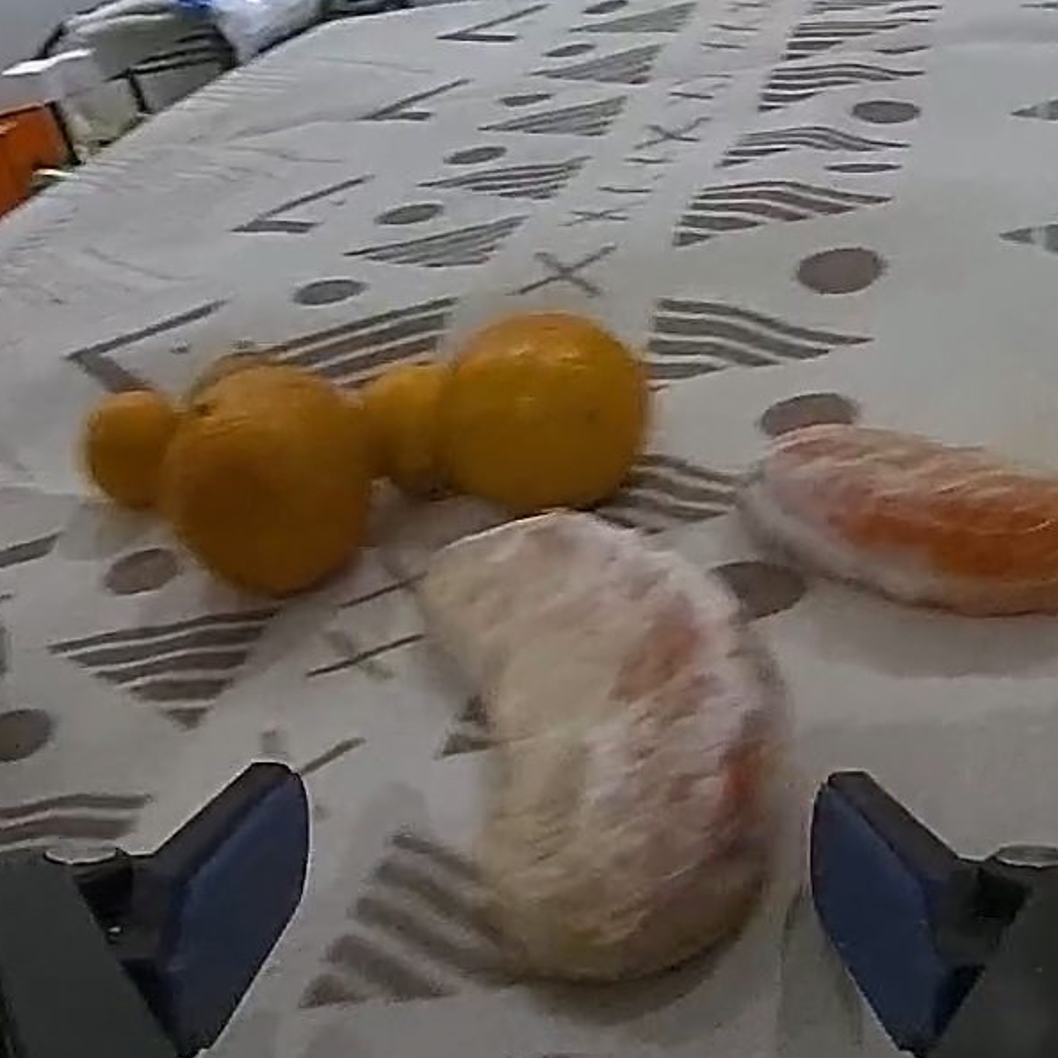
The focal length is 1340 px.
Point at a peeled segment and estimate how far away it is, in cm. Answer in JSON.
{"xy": [620, 757], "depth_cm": 16.0}
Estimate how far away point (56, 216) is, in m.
0.47
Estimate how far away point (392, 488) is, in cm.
26.2
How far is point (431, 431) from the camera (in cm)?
24.5
